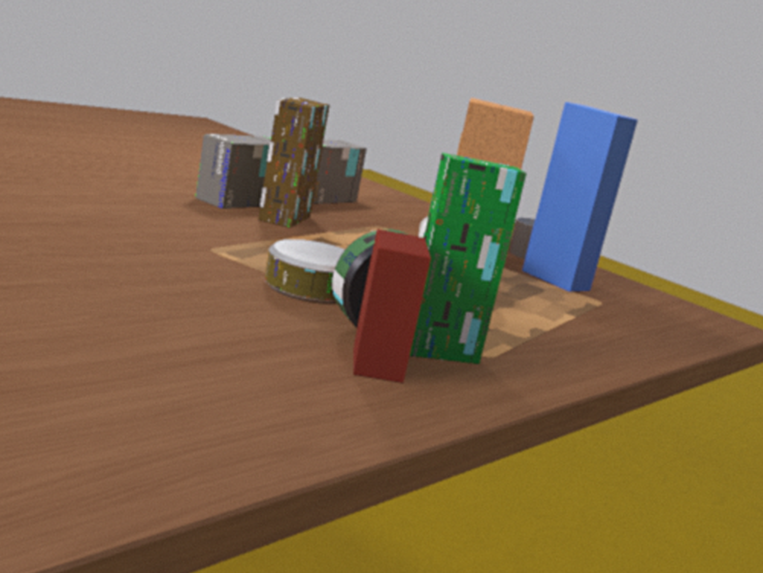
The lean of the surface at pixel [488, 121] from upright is 0 deg.
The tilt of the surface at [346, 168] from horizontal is 90 deg.
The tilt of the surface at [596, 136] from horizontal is 90 deg.
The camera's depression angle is 16 deg.
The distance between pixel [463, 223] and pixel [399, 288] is 9 centimeters.
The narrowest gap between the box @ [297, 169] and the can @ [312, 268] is 18 centimeters.
